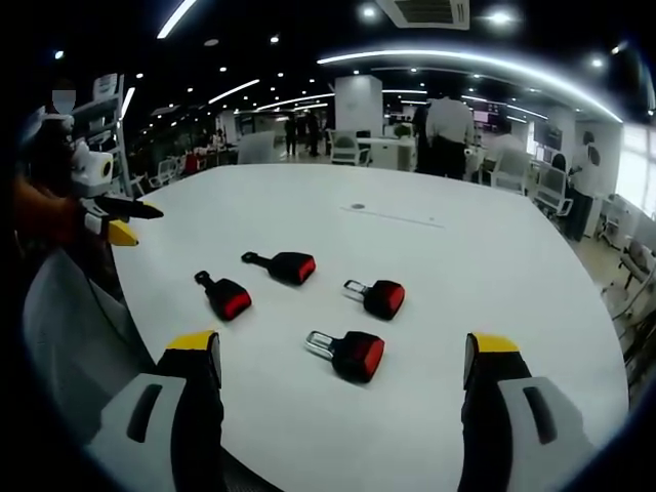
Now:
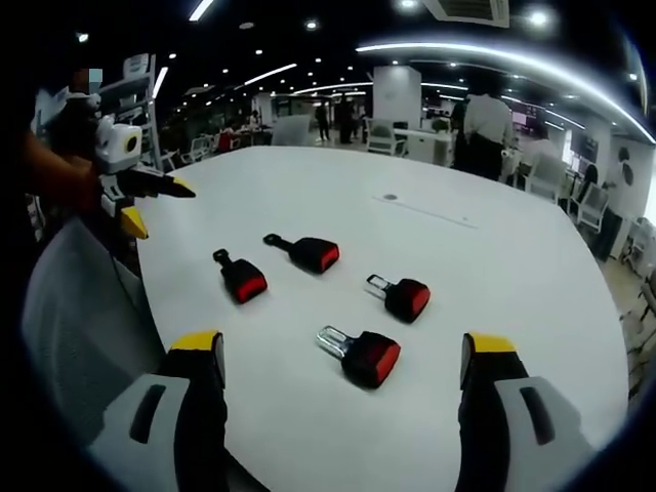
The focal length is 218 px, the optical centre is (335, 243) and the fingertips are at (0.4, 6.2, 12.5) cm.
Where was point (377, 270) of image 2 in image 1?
[352, 275]
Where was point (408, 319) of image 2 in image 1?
[387, 316]
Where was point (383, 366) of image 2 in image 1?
[371, 361]
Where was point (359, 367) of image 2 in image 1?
[349, 364]
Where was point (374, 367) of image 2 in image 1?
[363, 362]
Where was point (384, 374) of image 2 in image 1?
[373, 369]
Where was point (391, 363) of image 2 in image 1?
[377, 358]
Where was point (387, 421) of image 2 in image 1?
[383, 411]
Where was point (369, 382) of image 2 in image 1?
[360, 377]
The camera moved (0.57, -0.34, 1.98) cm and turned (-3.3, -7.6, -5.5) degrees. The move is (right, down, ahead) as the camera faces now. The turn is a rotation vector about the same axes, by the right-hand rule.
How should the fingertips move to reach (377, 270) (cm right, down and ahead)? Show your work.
Same point in image 1: (352, 275)
Lens distortion: small
Without the rotation = (352, 275) rotated by (3.3, 7.6, 5.5) degrees = (379, 266)
Shift in y = 266 − 270 = -4 px, too small to triangulate
Depth ≈ 34.4 cm
Right of the camera ≈ 6.8 cm
Down from the camera ≈ 4.4 cm
Offset = (right, down, depth) − fingertips = (6.8, 4.4, 34.4) − (0.4, 6.2, 12.5) = (6.4, -1.8, 21.9) cm
Would the fingertips close on that exact spot? no
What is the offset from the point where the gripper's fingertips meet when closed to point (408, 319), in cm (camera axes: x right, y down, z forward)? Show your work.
Same point in image 1: (387, 316)
Lens distortion: small
Without the rotation = (387, 316) rotated by (3.3, 7.6, 5.5) degrees = (410, 311)
Shift in y = 311 − 319 = -8 px, too small to triangulate
Depth ≈ 24.5 cm
Right of the camera ≈ 8.9 cm
Down from the camera ≈ 9.4 cm
Offset = (right, down, depth) − fingertips = (8.9, 9.4, 24.5) − (0.4, 6.2, 12.5) = (8.5, 3.2, 12.0) cm
Would the fingertips close on that exact spot? no
